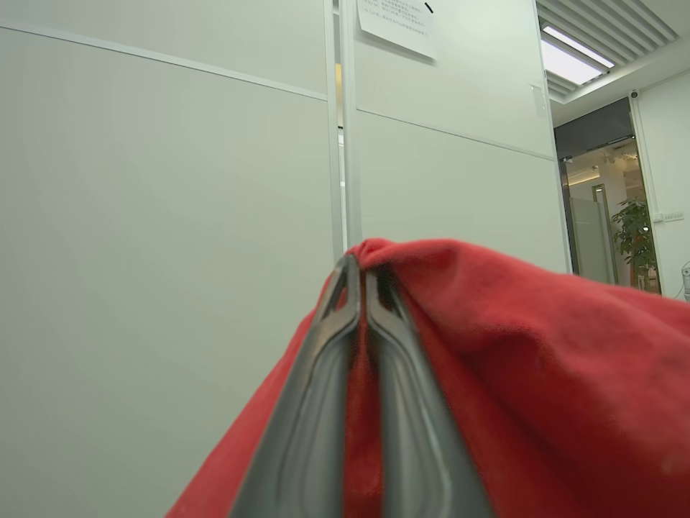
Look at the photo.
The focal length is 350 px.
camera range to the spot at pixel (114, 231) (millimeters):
649
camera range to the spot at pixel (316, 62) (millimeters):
914
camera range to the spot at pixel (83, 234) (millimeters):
622
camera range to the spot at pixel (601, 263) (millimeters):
4278
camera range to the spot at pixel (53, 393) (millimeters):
585
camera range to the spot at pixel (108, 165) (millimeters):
650
